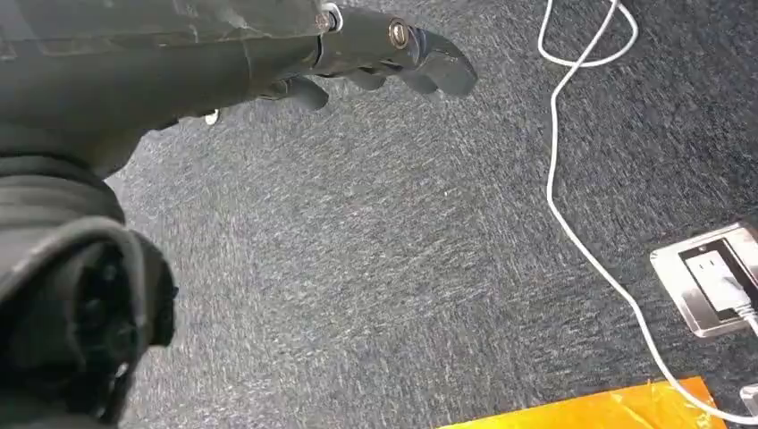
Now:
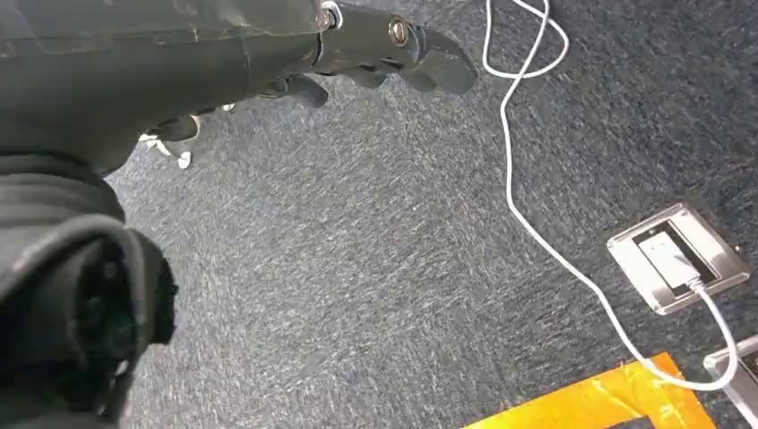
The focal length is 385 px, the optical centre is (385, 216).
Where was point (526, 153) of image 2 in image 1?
[573, 149]
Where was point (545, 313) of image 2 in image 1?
[573, 318]
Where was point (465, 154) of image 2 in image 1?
[506, 142]
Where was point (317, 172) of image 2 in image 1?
[347, 144]
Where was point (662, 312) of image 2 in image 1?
[701, 334]
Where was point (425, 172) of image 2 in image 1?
[462, 157]
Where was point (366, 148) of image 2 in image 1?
[401, 124]
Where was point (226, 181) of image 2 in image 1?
[252, 143]
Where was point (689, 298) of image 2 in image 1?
[735, 323]
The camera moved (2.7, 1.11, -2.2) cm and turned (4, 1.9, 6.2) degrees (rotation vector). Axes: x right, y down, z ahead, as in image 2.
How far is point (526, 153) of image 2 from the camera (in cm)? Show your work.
In image 1: (573, 149)
Lens distortion: small
With the camera's turn undone = (573, 149) rotated by (-4, -1.9, -6.2) degrees = (549, 159)
Shift in x = 549 - 526 = 23 px
Pixels from centre = 549 - 385 = 164 px
Depth = (focal length * move right - pixels from centre * move ahead) / shift = (385 * 2.7 - 164 * (-2.2)) / 23 = (1039.5 - (-360.8)) / 23 = 1400.3 / 23 = 60.9 cm
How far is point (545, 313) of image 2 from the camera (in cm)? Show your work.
In image 1: (573, 318)
Lens distortion: small
With the camera's turn undone = (573, 318) rotated by (-4, -1.9, -6.2) degrees = (572, 325)
Shift in x = 572 - 545 = 27 px
Pixels from centre = 572 - 385 = 187 px
Depth = (focal length * move right - pixels from centre * move ahead) / shift = (385 * 2.7 - 187 * (-2.2)) / 27 = (1039.5 - (-411.4)) / 27 = 1450.9 / 27 = 53.7 cm
